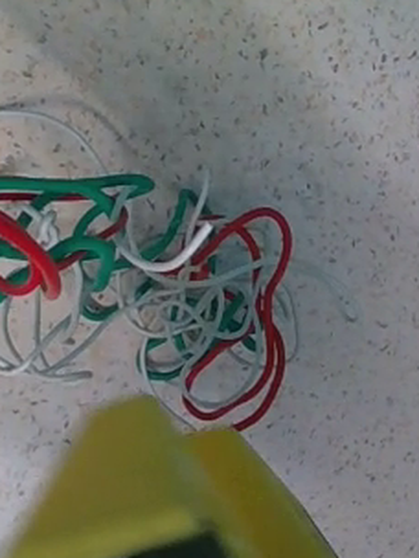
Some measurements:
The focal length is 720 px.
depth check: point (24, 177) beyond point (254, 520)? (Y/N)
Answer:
Y
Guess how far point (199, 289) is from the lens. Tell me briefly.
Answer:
The camera is 27.5 cm from point (199, 289).
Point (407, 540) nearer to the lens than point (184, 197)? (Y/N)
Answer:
N
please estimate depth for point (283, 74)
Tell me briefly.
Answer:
I'd say 26.1 cm.
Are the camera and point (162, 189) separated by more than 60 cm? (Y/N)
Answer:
N
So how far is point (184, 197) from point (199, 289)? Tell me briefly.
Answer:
I get 3.7 cm.
